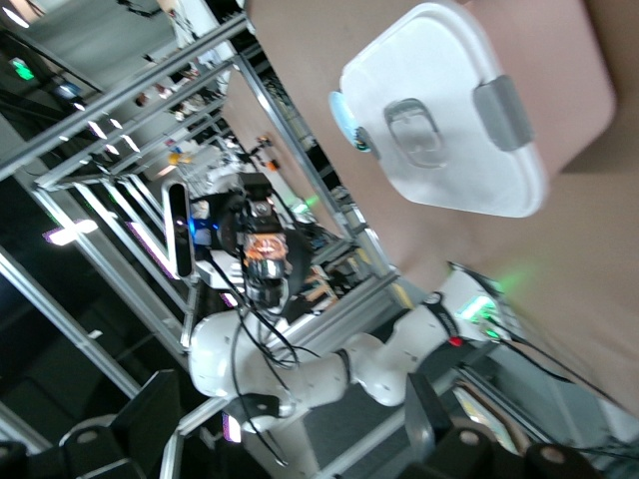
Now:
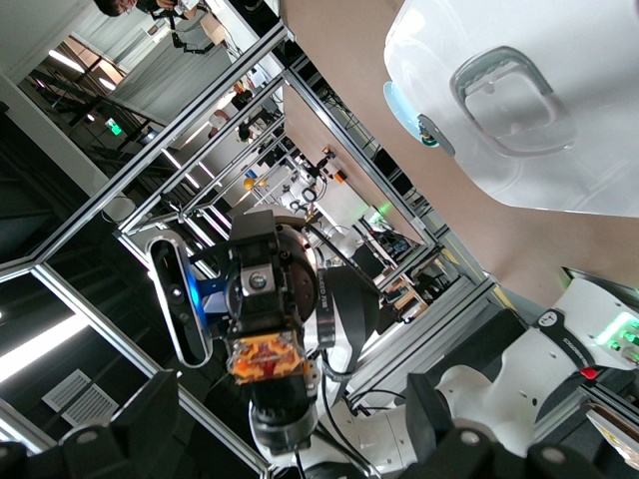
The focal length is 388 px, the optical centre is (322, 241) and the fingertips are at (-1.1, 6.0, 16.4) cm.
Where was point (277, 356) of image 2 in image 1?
[271, 248]
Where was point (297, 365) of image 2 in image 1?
[282, 254]
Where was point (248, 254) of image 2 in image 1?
[255, 193]
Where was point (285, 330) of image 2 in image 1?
[279, 233]
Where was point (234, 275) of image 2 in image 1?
[238, 208]
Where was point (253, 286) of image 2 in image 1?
[259, 212]
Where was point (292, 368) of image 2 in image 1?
[279, 256]
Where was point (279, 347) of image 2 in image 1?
[273, 243]
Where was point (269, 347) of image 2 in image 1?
[267, 242]
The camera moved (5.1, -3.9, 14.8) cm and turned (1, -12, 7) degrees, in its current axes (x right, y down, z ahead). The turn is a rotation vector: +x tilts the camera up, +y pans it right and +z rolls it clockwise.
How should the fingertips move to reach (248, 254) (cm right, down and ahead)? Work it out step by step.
Match in image 1: (255, 193)
Lens distortion: small
Corrected for the turn = (255, 193) rotated by (-1, 12, -7) degrees = (332, 204)
Disparity in x = 332 − 248 = 84 px
Pixels from centre = 332 − 322 = 10 px
Depth = (focal length × move right − pixels from centre × move ahead) ÷ disparity = (388 × 5.1 − 10 × 14.8) ÷ 84 = (1978.8 − 148) ÷ 84 = 1830.8 ÷ 84 = 21.8 cm
Right of the camera = (x − centre x) × depth ÷ focal length = (248 − 322) × 21.8 ÷ 388 = -4.2 cm
Down from the camera = (y − centre y) × depth ÷ focal length = (254 − 241) × 21.8 ÷ 388 = 0.7 cm
From the fingertips = (right, down, depth) − fingertips = (-4.2, 0.7, 21.8) − (-1.1, 6.0, 16.4) = (-3.1, -5.3, 5.4) cm
Between the fingers? no
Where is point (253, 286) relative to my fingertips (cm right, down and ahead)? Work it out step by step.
Match in image 1: (259, 212)
Lens distortion: small
Corrected for the turn = (259, 212) rotated by (-1, 12, -7) degrees = (338, 222)
Disparity in x = 338 − 253 = 85 px
Pixels from centre = 338 − 322 = 16 px
Depth = (focal length × move right − pixels from centre × move ahead) ÷ disparity = (388 × 5.1 − 16 × 14.8) ÷ 85 = (1978.8 − 236.8) ÷ 85 = 1742 ÷ 85 = 20.5 cm
Right of the camera = (x − centre x) × depth ÷ focal length = (253 − 322) × 20.5 ÷ 388 = -3.6 cm
Down from the camera = (y − centre y) × depth ÷ focal length = (286 − 241) × 20.5 ÷ 388 = 2.4 cm
From the fingertips = (right, down, depth) − fingertips = (-3.6, 2.4, 20.5) − (-1.1, 6.0, 16.4) = (-2.5, -3.6, 4.1) cm
Between the fingers? no
